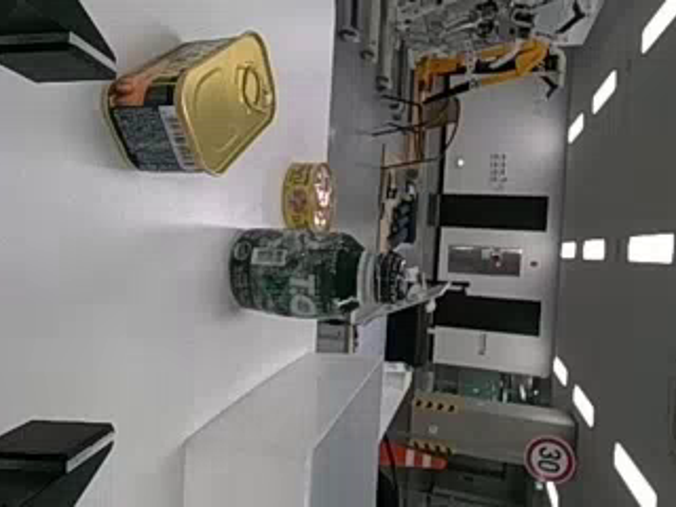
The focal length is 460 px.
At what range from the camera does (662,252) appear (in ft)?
14.181

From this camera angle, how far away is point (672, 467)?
3830mm

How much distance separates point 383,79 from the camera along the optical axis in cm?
413.5

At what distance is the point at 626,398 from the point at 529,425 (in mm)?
2123

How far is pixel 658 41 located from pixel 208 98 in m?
6.115

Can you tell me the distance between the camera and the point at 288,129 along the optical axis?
447 mm

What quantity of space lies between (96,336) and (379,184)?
4.409 meters

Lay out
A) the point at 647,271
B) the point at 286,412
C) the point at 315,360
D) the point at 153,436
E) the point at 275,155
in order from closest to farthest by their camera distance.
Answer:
1. the point at 153,436
2. the point at 286,412
3. the point at 275,155
4. the point at 315,360
5. the point at 647,271

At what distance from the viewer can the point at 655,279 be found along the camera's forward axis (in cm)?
443.4

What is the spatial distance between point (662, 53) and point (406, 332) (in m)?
4.974

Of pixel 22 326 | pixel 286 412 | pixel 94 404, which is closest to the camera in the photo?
pixel 22 326

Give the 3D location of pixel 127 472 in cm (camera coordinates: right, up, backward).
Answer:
(-11.9, -12.4, -25.8)

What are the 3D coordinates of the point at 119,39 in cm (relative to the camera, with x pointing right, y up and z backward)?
(-11.1, 10.9, -23.1)

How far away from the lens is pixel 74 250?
0.214m

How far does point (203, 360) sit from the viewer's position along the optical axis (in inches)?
12.89

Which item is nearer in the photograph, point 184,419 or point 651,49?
point 184,419

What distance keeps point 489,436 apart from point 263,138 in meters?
7.435

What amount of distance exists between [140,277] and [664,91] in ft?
18.691

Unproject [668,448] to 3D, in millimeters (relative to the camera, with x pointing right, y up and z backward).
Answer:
(2858, -1694, -3918)

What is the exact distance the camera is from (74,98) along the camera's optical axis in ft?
0.684

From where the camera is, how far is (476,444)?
6889mm

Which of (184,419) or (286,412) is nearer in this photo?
(184,419)

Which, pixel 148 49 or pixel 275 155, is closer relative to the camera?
pixel 148 49
